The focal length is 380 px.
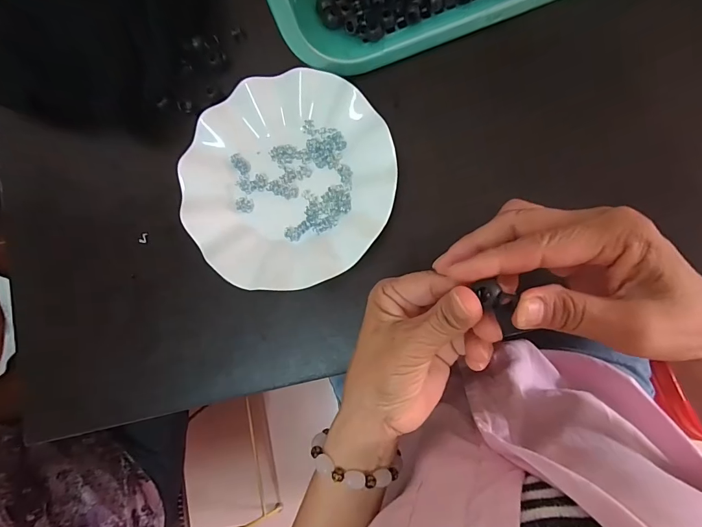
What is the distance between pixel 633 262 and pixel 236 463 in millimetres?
948

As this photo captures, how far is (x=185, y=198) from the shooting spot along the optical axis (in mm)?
334

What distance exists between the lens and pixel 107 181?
1.158 ft

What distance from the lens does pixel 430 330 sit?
0.207 meters

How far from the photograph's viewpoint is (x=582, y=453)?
0.695 ft

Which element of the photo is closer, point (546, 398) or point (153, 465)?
point (546, 398)

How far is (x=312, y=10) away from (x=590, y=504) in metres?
0.383

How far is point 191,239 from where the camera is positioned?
326 millimetres

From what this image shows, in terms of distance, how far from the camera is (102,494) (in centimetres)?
57.2

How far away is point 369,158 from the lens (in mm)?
322

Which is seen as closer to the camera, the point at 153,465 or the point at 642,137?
the point at 642,137

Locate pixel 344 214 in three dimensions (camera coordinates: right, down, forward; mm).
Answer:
(-6, -42, 325)

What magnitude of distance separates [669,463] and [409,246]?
26.8 cm

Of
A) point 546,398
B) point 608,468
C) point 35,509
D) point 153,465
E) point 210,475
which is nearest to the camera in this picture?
point 608,468

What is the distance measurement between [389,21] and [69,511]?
73.7cm

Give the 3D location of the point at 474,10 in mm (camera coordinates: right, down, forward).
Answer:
(105, -214, 322)

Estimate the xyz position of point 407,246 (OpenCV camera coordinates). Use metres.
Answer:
(0.050, -0.015, 0.340)

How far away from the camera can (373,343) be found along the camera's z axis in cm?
23.3

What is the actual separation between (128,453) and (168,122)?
0.566 metres

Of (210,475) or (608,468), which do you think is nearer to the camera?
(608,468)

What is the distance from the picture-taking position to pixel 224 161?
347mm

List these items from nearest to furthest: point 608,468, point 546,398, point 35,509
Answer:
1. point 608,468
2. point 546,398
3. point 35,509

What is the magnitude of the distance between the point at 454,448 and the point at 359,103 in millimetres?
272
